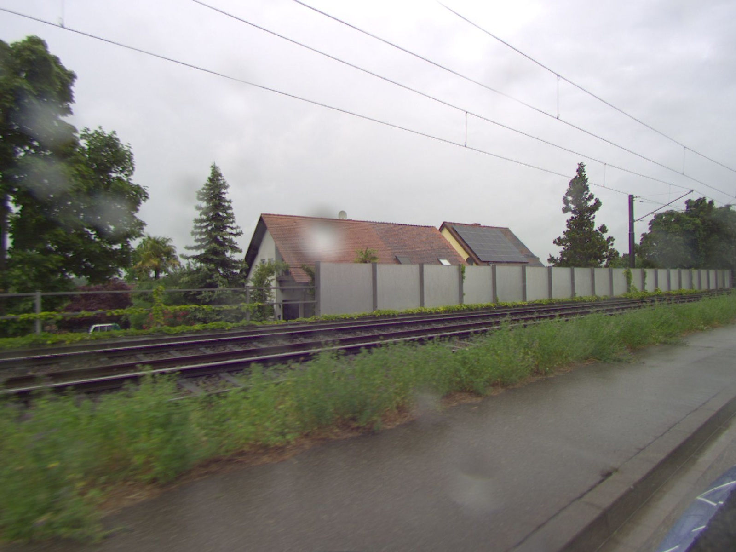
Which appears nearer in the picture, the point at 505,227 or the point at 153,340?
the point at 153,340

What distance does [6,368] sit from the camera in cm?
753

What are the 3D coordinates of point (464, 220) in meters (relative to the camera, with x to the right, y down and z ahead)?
(10.34, -5.76, 49.95)

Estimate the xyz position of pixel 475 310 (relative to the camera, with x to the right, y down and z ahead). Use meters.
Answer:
(4.25, 1.32, 18.50)

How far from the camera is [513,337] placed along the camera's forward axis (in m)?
6.86

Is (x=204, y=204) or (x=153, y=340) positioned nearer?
(x=153, y=340)

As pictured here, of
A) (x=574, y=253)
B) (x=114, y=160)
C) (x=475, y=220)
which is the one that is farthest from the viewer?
(x=475, y=220)

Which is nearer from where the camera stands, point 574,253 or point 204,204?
point 204,204

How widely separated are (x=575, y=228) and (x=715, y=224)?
13243 mm

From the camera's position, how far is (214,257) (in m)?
23.3

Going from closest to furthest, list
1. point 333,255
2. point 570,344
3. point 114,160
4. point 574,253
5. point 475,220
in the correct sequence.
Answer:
point 570,344
point 114,160
point 333,255
point 574,253
point 475,220

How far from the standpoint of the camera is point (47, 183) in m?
10.5

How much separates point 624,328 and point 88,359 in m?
10.1

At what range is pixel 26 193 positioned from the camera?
10.3 meters

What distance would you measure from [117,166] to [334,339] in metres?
8.25

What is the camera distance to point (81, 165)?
11.7 metres

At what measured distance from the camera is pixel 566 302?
23407 millimetres

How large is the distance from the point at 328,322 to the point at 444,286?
6.81m

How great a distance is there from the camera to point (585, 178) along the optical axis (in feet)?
157

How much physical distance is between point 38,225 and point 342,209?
28.7 meters

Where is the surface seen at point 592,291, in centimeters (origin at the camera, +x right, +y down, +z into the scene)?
(1296, 86, 2724)

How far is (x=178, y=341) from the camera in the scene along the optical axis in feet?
34.5

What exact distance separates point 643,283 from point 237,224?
27254mm
